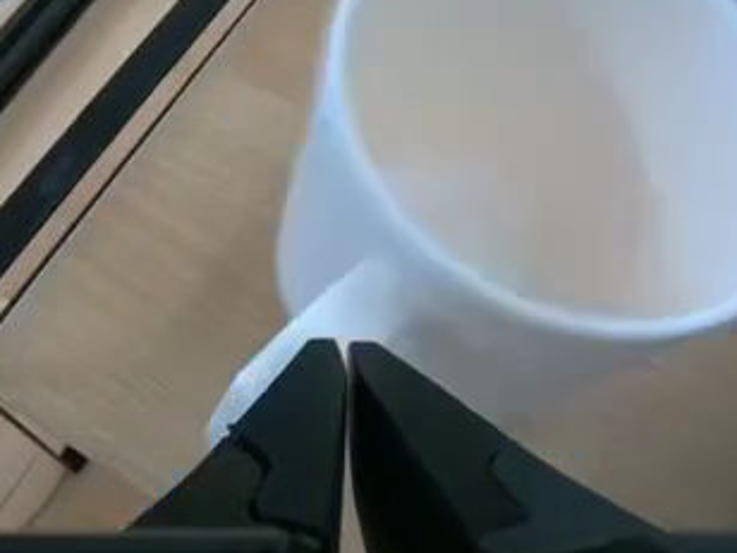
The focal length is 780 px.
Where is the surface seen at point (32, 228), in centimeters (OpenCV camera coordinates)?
(-7.7, -1.1, 16.9)

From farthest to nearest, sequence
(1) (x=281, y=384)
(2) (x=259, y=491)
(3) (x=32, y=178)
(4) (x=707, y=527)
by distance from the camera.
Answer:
(4) (x=707, y=527) → (3) (x=32, y=178) → (1) (x=281, y=384) → (2) (x=259, y=491)

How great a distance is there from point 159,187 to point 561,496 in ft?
0.559

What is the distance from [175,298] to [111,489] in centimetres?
15.4

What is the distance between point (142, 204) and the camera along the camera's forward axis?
0.691 feet

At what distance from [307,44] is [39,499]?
217mm

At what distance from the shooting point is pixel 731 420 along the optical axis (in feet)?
1.239

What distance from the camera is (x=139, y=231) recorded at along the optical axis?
0.208 metres

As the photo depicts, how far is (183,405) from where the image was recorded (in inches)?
7.60

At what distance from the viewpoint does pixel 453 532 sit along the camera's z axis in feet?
0.207

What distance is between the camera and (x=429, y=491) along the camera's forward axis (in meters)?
0.069

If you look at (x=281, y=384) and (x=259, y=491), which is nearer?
(x=259, y=491)

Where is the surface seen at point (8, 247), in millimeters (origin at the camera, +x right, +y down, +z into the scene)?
(-82, -6, 167)

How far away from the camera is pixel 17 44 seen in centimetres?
37.4

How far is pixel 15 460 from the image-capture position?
31.7 centimetres

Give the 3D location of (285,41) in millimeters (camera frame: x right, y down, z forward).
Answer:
(-26, -73, 237)

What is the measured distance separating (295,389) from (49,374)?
0.127m

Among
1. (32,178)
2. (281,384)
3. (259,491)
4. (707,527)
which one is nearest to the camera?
(259,491)

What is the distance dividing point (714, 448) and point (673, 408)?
2.4 cm

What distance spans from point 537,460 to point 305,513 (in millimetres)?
23

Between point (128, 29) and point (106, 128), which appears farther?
point (128, 29)

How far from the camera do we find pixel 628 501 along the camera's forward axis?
354mm

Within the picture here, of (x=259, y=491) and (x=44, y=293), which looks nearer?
(x=259, y=491)
